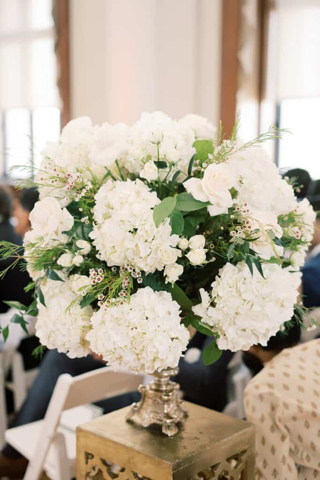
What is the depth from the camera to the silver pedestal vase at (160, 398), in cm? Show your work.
Opposite edges: (168, 368), (168, 436)
Actual size across the line of sight ≈ 15.2 cm
Apparent size = 436 - 368 = 68 px
Focal length ≈ 550 px
Distance = focal length × actual size / apparent size = 550 × 15.2 / 68 = 122.9 cm
